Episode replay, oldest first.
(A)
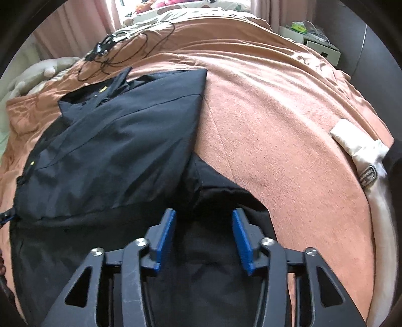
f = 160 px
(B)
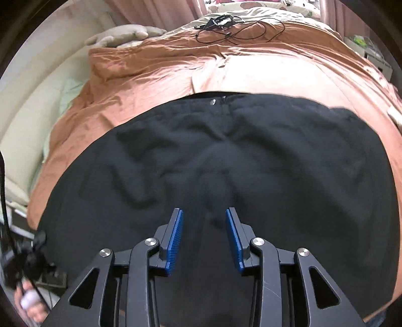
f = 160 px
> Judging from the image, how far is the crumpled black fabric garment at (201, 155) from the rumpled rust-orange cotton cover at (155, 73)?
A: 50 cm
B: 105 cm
A
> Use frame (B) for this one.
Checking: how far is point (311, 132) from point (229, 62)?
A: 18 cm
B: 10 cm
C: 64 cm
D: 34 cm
D
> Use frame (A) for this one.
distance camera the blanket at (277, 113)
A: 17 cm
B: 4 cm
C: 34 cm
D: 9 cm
A
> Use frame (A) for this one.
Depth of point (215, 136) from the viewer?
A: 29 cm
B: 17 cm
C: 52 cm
B
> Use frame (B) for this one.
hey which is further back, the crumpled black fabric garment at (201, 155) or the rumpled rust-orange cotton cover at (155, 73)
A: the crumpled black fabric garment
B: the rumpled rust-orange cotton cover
B
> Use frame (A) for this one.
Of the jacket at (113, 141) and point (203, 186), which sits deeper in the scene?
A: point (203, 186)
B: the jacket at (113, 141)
B
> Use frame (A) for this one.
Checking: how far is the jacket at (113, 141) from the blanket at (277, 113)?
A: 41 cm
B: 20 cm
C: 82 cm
B
